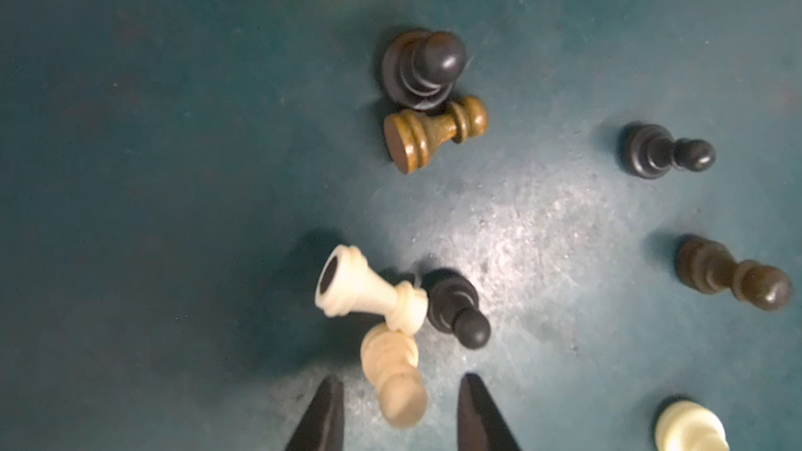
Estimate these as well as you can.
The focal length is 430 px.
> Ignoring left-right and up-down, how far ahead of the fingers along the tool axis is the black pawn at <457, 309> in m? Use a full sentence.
Along the tool axis, the black pawn at <457, 309> sits beyond the tool tip by 0.022 m.
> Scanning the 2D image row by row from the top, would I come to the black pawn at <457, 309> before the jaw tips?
Yes.
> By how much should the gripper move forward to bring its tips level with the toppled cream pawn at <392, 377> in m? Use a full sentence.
Counting only the direction the gripper points, the toppled cream pawn at <392, 377> is ahead of the jaw tips by 0.008 m.
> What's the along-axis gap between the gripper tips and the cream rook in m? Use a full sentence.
Depth-wise, along the approach, the cream rook lies in front of the fingers by 0.021 m.
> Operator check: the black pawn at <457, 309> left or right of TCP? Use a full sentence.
To bring the tool in line with the black pawn at <457, 309>, nudge it right.
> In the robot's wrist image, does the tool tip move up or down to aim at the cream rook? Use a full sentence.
For the fingers to point right at the cream rook, the wrist-cam view says move up.
